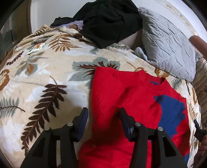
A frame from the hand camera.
Estimate how far from the lens the leaf-patterned blanket located at (43,72) is.
About 17.7 centimetres from the camera.
Estimate how far from the lens the red sweater located at (116,98) is.
About 15.2 centimetres from the camera.
Estimate how far from the lens the fern-print blanket located at (54,62) is.
About 20.9 centimetres from the camera.
Estimate how far from the lens the spot at pixel (127,62) is.
About 27.9 centimetres from the camera.
Estimate how far from the lens the spot at pixel (72,51) is.
About 26.2 centimetres from the camera.
Estimate how far from the lens the spot at pixel (99,147) is.
About 10.2 centimetres from the camera.
Is the spot at pixel (137,44) set back farther from the camera than the spot at pixel (158,55)?
yes
